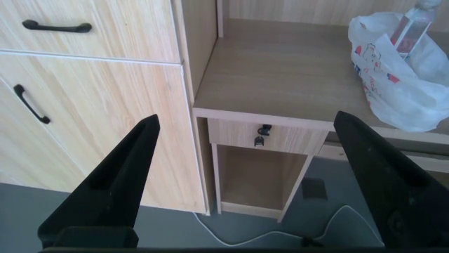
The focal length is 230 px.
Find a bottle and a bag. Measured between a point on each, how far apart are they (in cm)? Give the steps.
Bottle: at (418, 17), depth ≈ 48.9 cm
Bag: at (405, 88), depth ≈ 43.7 cm
Gap in the image plane ≈ 17.6 cm
Depth gap = 48.9 - 43.7 = 5.2 cm
Distance = sqrt(gap in the image plane^2 + depth gap^2) = sqrt(17.6^2 + 5.2^2) = 18.4 cm
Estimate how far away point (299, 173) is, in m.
0.717
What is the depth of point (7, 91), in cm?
55.6
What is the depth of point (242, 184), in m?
1.027
